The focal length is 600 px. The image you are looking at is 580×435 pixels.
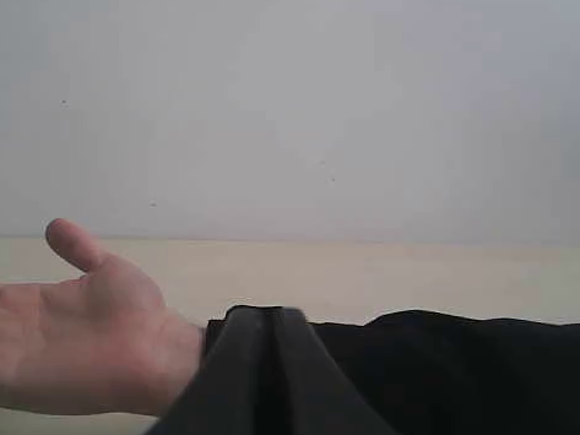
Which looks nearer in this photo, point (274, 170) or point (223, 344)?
point (223, 344)

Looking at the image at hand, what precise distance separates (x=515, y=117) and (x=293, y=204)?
0.899ft

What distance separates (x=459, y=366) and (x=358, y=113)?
0.441 meters

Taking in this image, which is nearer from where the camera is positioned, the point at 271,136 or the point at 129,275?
the point at 129,275

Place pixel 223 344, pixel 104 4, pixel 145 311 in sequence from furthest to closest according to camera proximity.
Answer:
1. pixel 104 4
2. pixel 145 311
3. pixel 223 344

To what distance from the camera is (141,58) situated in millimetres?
646

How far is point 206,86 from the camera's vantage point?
66.3cm

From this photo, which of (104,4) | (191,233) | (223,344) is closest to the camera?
(223,344)

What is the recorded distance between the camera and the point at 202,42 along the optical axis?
64.3cm

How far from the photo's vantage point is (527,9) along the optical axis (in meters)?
0.652

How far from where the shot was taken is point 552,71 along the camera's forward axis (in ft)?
2.244

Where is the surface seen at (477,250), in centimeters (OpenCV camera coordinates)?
(22.9, 4.0, 75.7)

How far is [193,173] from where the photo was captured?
70.5cm

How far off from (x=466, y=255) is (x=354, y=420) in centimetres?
69.2

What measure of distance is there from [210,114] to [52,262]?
0.242 metres

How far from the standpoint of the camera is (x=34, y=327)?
33.0 cm

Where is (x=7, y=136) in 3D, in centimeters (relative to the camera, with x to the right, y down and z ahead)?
(-32.1, -9.2, 67.6)

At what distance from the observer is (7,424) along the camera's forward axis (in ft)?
1.444

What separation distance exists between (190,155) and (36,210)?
199 mm

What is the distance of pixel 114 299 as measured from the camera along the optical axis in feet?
1.103

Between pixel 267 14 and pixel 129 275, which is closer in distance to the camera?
pixel 129 275

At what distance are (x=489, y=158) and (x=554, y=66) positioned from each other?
0.122m

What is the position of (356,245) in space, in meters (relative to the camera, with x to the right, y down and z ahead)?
(0.081, 0.034, 0.749)
